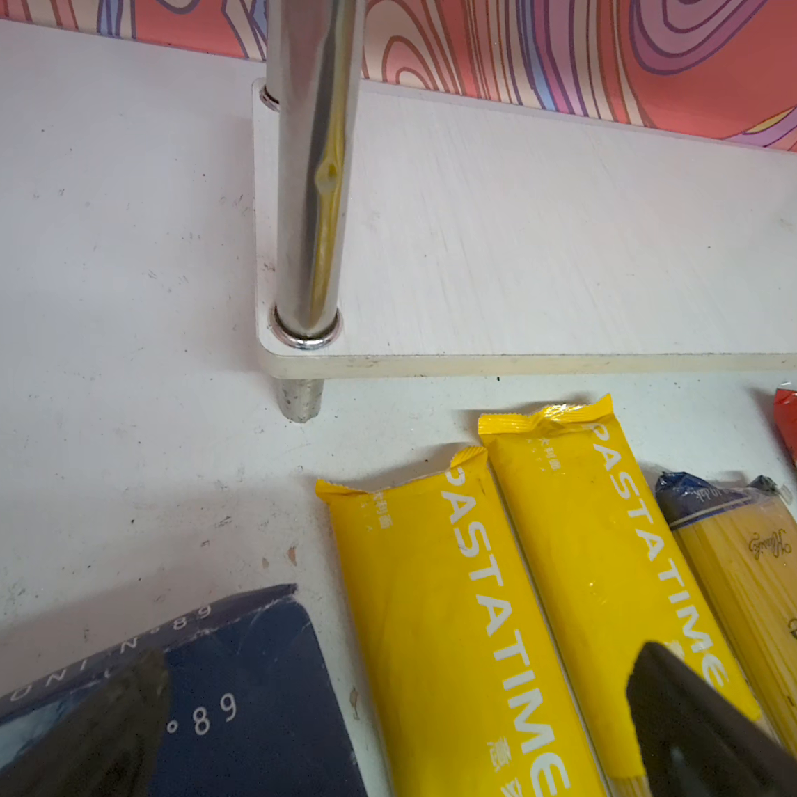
Prompt: Could you work out how far sideways the hand needs to shift to line up with the spaghetti box at x=254, y=767 (cm)? Digits only. Use signs: + is right.
Response: -3.7

Prompt: The yellow-ended bag at x=491, y=758: left or right of the hand?
Response: right

Prompt: Depth estimate for the yellow-ended bag at x=491, y=758, please. (in cm) Digits only.
Response: 17.3

Prompt: How much approach distance remains between the fingertips and the spaghetti box at x=254, y=767 (cm)? Digits only.
Response: 1.3

